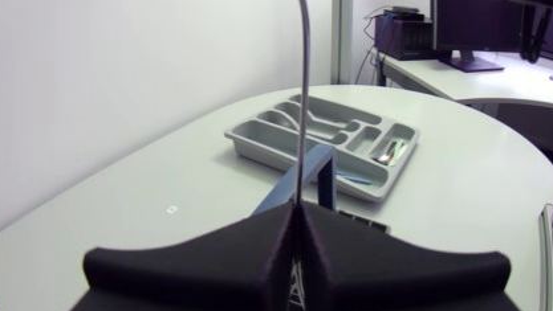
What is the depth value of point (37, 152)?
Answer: 19.9 inches
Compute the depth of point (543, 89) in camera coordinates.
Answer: 38.4 inches
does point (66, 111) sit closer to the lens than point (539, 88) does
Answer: yes
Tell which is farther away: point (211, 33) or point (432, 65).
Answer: point (432, 65)
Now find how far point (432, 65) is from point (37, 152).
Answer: 60.2 inches
